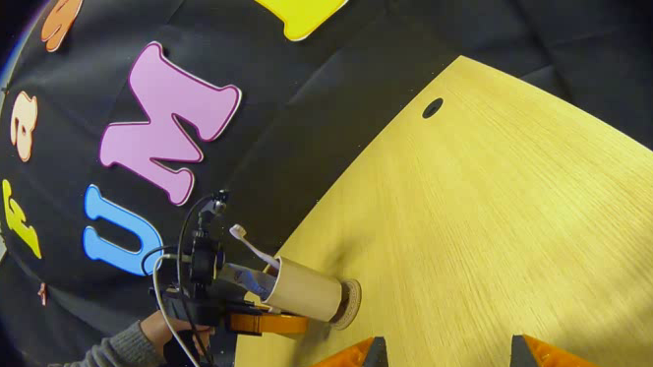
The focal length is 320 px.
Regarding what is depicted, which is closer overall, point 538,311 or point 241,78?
point 538,311

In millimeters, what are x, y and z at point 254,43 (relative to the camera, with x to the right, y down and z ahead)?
(-180, -334, 618)

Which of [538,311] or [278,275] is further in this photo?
[278,275]

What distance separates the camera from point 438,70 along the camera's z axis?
67.6 centimetres

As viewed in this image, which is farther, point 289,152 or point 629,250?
point 289,152

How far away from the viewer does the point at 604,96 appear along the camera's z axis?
0.503 m

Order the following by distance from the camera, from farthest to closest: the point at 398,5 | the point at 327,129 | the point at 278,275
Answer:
the point at 327,129
the point at 398,5
the point at 278,275

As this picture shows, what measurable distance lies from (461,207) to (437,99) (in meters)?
0.350

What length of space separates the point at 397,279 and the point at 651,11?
27.53 inches

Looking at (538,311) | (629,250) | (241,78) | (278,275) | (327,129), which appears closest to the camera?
(629,250)

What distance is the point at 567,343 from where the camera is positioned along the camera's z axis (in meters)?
0.144

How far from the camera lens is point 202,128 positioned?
0.711m

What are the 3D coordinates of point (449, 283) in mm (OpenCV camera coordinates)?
(122, 117, 290)

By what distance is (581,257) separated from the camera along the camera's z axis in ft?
0.576

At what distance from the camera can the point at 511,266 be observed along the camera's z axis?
9.20 inches

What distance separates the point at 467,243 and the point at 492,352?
0.137 metres

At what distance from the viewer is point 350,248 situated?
539 millimetres

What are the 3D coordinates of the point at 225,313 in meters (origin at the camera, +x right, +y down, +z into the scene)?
(-0.155, 0.194, 0.396)

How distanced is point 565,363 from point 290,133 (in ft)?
2.385

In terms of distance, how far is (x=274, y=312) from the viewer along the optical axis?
0.452 meters

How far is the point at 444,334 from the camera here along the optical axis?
25.6 cm

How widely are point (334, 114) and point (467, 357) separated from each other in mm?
634

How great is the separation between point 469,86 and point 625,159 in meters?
0.388
